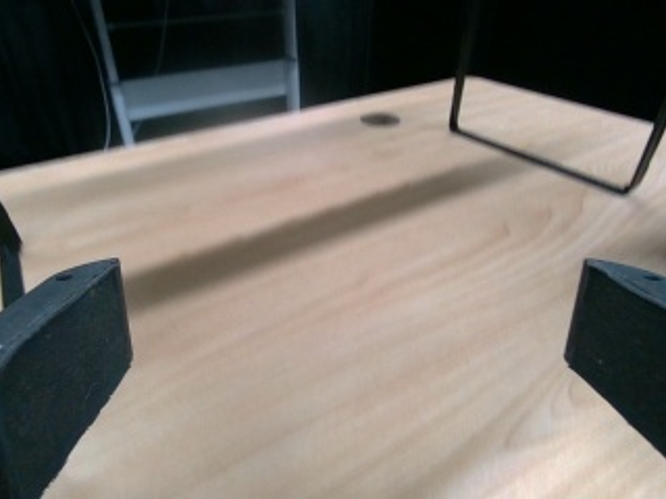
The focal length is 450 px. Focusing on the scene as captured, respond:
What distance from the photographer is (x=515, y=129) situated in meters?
0.526

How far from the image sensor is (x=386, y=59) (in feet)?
6.430

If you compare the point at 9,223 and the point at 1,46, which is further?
the point at 1,46

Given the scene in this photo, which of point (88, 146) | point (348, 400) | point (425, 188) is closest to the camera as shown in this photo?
point (348, 400)

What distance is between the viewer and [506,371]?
0.238 m

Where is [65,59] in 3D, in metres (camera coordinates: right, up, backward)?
(-1.026, 0.732, -1.648)

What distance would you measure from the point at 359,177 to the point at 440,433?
263 mm

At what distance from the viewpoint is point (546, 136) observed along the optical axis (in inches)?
20.09

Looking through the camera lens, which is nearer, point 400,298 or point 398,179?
point 400,298

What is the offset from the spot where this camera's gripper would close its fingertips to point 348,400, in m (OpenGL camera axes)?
(0.005, -0.066, -0.106)

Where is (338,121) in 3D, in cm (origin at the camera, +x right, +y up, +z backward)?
(0.5, 15.4, -54.5)

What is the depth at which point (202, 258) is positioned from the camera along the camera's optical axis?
0.311m

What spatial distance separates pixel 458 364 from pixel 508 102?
1.561 ft

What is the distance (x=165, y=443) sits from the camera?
0.195 metres

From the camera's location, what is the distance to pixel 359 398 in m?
0.220

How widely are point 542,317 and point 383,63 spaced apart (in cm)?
191.8

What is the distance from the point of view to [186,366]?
0.760 ft

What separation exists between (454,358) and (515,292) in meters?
0.075

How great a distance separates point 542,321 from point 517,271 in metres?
0.048

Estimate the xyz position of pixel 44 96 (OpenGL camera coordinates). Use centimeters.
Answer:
(-112.7, 60.0, -167.4)

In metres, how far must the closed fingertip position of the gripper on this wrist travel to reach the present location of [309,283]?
0.179

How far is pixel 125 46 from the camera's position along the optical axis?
1.616 meters

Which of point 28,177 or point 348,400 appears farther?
point 28,177

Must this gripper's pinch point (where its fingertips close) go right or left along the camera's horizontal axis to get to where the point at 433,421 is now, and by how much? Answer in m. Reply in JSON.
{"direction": "right", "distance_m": 0.044}

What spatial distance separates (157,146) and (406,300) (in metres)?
0.333

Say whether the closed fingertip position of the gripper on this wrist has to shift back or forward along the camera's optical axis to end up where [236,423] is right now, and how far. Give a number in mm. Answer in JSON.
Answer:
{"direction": "forward", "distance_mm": 93}

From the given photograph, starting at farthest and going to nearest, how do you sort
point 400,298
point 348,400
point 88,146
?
point 88,146 > point 400,298 > point 348,400
